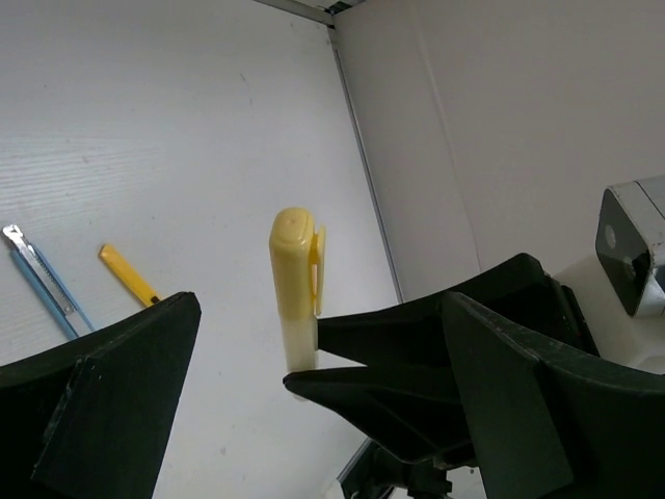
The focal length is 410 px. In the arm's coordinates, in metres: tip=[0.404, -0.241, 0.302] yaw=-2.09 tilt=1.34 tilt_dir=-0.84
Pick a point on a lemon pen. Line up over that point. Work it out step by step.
Lemon pen: at (296, 244)
Where the gripper would land: (302, 302)
Error right in the picture ~ -0.014 m
Error up in the picture ~ 0.017 m
Picture right, in the arm's axes = (cos(yaw), sin(yaw)) = (cos(-2.09), sin(-2.09)) = (-0.496, -0.868)
Picture up, in the arm's axes = (-sin(yaw), cos(yaw)) = (0.868, -0.496)
Move = error right * picture right + error up * picture up = -0.014 * (-0.496, -0.868) + 0.017 * (0.868, -0.496) = (0.022, 0.004) m
Target = tip + move = (0.404, -0.241) + (0.022, 0.004) = (0.426, -0.237) m
Length of the move = sqrt(0.022**2 + 0.004**2) = 0.022 m
Lined up to begin with (within 0.02 m)? 0.022 >= 0.02, so no
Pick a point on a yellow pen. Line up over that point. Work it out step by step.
Yellow pen: at (109, 255)
Where the gripper would land: (302, 302)
Error right in the picture ~ 0.044 m (measured parallel to the ground, though from here the point appears left of the landing spot)
Error up in the picture ~ 0.080 m
Picture right, in the arm's axes = (cos(yaw), sin(yaw)) = (cos(-2.09), sin(-2.09)) = (-0.496, -0.868)
Picture up, in the arm's axes = (-sin(yaw), cos(yaw)) = (0.868, -0.496)
Move = error right * picture right + error up * picture up = 0.044 * (-0.496, -0.868) + 0.080 * (0.868, -0.496) = (0.048, -0.078) m
Target = tip + move = (0.404, -0.241) + (0.048, -0.078) = (0.452, -0.319) m
Length of the move = sqrt(0.048**2 + (-0.078)**2) = 0.092 m
Lined up to begin with (within 0.02 m)? 0.092 >= 0.02, so no
